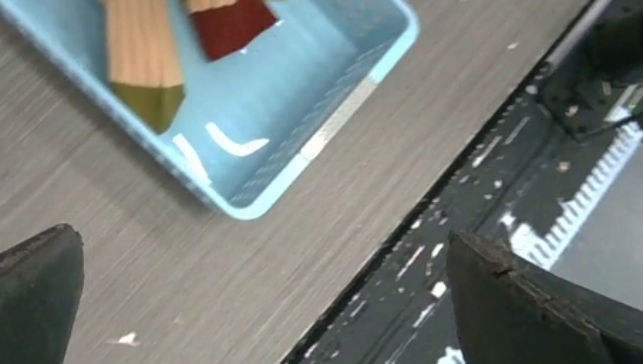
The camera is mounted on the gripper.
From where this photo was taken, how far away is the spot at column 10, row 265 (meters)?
0.109 meters
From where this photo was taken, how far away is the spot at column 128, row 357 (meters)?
0.446 meters
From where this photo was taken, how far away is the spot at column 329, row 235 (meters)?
0.513 meters
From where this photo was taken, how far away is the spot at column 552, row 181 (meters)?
0.599 meters
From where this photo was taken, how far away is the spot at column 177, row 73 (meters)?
0.452 meters
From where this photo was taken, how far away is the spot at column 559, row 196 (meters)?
0.600 meters
